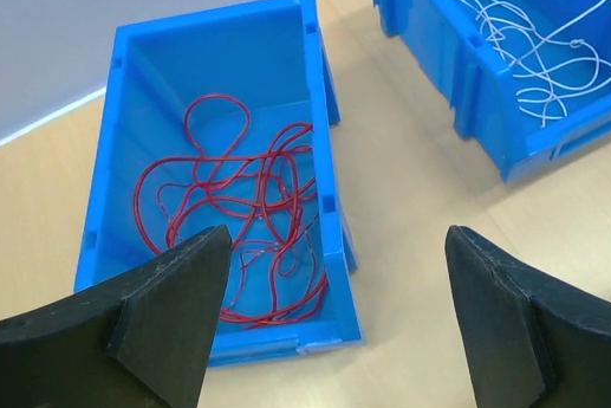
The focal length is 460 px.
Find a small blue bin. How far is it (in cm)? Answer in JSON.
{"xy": [215, 37], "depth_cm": 34.5}
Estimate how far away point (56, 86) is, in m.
0.440
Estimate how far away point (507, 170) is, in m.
0.329
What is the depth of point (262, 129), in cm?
41.3
